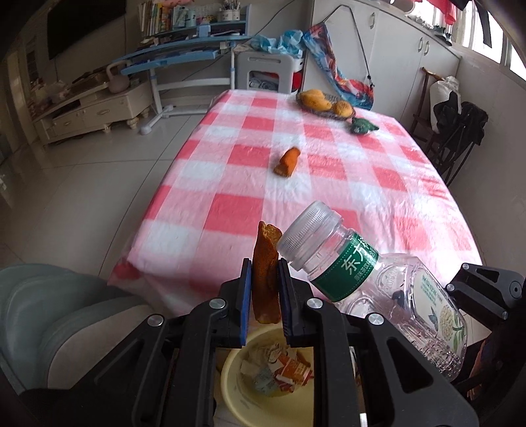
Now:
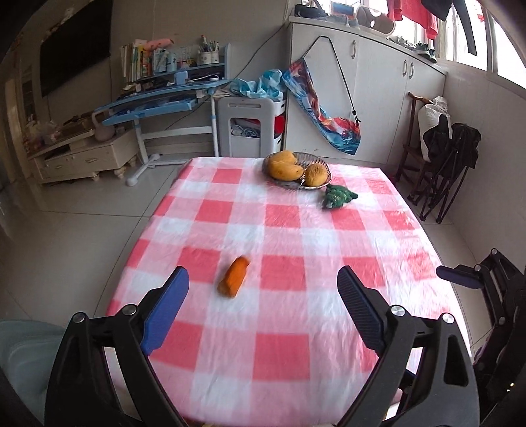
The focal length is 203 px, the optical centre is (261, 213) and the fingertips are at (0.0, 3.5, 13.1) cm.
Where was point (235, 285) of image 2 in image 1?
[291, 166]
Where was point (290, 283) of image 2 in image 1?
[334, 174]
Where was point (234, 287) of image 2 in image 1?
[290, 167]
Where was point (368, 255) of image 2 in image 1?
[390, 169]
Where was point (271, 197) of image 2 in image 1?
[306, 120]
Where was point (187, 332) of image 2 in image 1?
[248, 204]
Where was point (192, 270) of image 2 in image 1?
[246, 159]
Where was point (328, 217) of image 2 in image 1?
[356, 139]
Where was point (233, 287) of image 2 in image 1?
[290, 167]
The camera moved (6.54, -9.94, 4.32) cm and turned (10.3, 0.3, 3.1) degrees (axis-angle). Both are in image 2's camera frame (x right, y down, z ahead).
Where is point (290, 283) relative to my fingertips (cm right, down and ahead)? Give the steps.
Match in image 1: (334, 174)
Lens distortion: too large to triangulate
Depth ≈ 24.1 cm
Right of the camera ≈ 3.6 cm
Down from the camera ≈ 8.7 cm
Offset = (right, down, depth) - fingertips = (3.6, 8.7, 24.1) - (0.0, 3.5, 13.1) = (3.6, 5.2, 11.0) cm
If I closed now, would that point be between the fingertips? no
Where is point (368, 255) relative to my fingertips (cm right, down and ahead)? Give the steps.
Match in image 1: (390, 169)
Lens distortion: too large to triangulate
Depth ≈ 27.2 cm
Right of the camera ≈ 16.0 cm
Down from the camera ≈ 6.3 cm
Offset = (right, down, depth) - fingertips = (16.0, 6.3, 27.2) - (0.0, 3.5, 13.1) = (16.0, 2.8, 14.1) cm
If I closed now, would that point be between the fingertips? no
